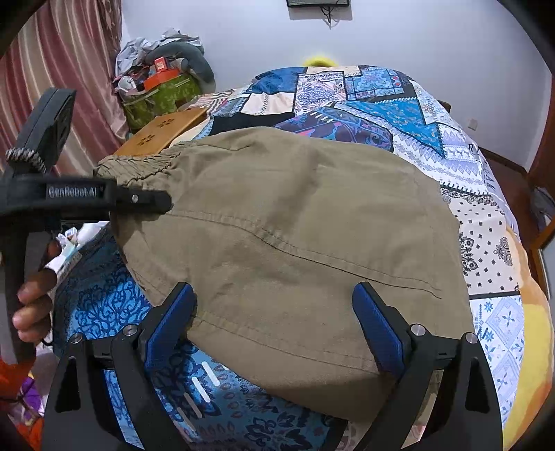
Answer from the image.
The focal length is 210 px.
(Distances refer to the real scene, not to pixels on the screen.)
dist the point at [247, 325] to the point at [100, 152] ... 181.3 cm
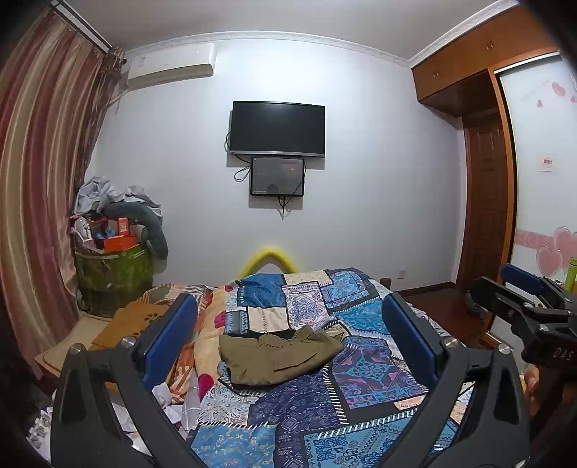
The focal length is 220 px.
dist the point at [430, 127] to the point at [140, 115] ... 286.6 cm
